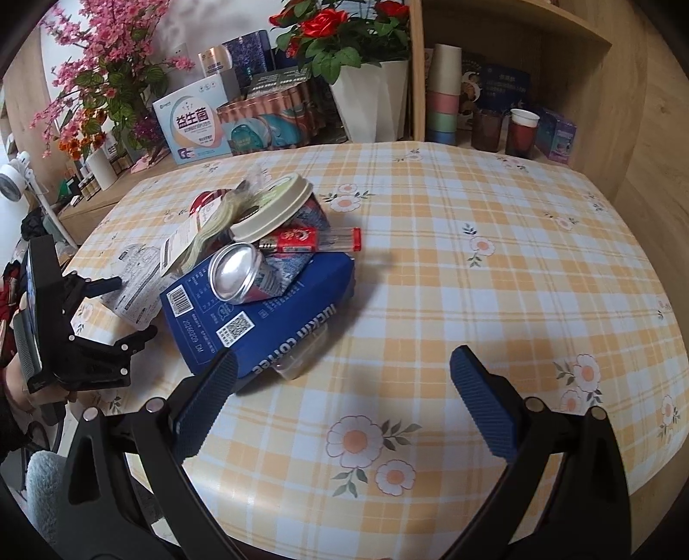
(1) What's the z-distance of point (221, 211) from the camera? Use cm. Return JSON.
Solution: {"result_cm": 21.3}
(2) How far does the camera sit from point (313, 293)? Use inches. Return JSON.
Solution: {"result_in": 7.7}
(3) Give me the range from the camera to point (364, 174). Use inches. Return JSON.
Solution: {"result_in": 15.3}
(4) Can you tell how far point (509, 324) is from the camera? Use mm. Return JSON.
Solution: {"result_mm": 203}
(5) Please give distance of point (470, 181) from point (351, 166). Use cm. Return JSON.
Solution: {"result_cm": 19.3}
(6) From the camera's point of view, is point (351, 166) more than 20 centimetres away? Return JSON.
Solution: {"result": true}
